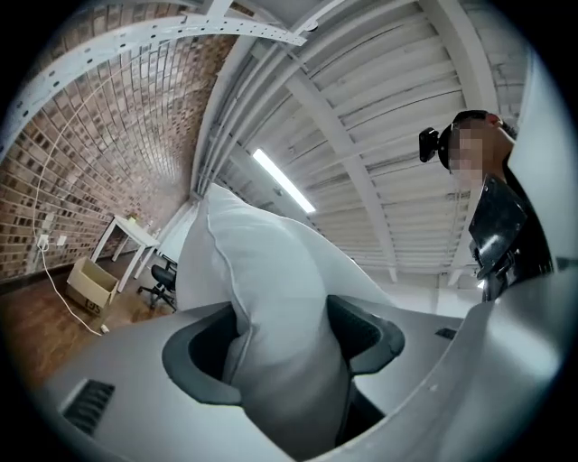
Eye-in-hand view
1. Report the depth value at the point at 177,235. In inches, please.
148.9 in
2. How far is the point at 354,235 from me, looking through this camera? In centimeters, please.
309.8 cm
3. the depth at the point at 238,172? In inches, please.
118.3 in
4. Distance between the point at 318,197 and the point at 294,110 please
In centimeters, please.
157.5 cm
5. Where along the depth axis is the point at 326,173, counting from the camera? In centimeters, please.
209.4 cm
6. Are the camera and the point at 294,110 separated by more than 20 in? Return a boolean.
True
